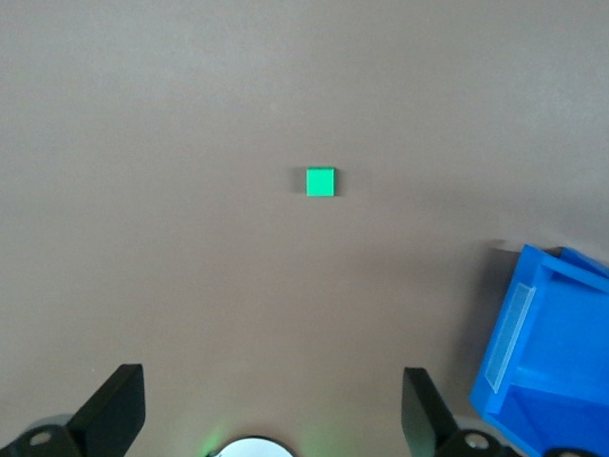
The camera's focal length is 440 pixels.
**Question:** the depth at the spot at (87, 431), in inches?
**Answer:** 4.5 in

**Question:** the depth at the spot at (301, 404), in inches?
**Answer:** 26.9 in

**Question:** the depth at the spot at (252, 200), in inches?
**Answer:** 24.1 in

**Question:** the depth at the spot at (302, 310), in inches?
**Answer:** 25.4 in

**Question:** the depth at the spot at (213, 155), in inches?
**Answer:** 23.7 in

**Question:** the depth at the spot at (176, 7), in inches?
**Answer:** 22.1 in

